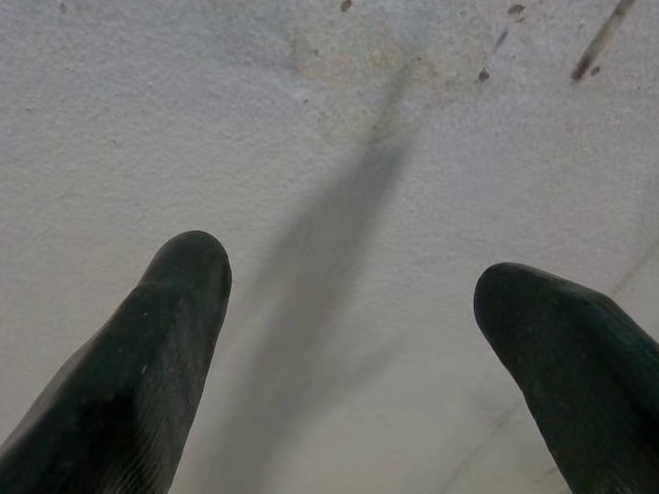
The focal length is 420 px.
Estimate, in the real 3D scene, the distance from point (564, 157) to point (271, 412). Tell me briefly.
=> Somewhere around 269mm.
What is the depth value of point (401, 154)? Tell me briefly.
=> 187mm, roughly.
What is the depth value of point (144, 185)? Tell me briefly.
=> Approximately 176mm.
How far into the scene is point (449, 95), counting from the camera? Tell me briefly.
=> Depth: 171mm.
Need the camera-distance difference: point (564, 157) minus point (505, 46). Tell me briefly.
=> 39mm farther.
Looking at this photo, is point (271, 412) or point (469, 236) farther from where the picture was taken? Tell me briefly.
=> Point (271, 412) is the farther one.
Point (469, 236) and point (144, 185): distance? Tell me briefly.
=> ~163mm
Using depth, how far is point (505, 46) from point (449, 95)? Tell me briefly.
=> I get 26mm.
